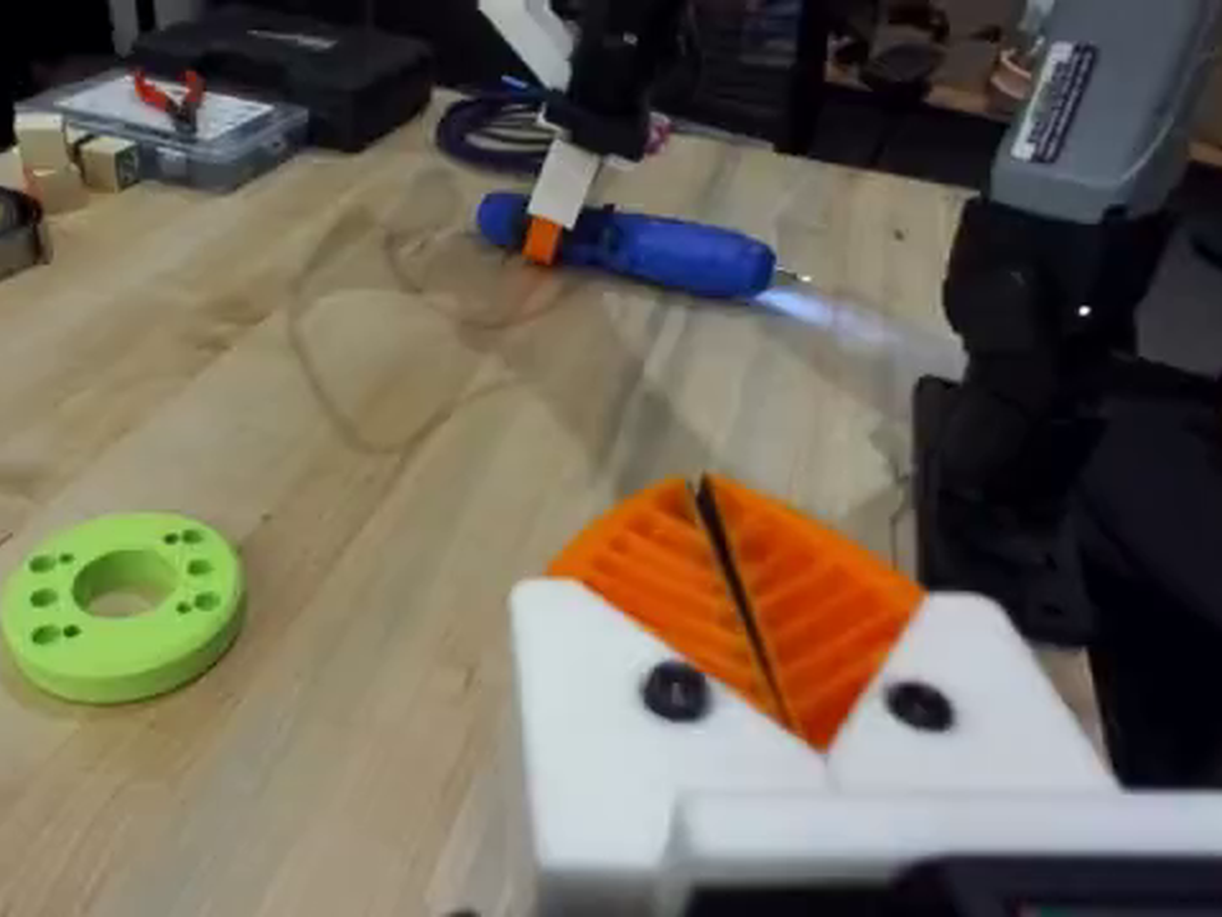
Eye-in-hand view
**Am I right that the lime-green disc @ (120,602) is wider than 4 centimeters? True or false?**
true

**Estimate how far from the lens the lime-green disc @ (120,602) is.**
37.2 centimeters

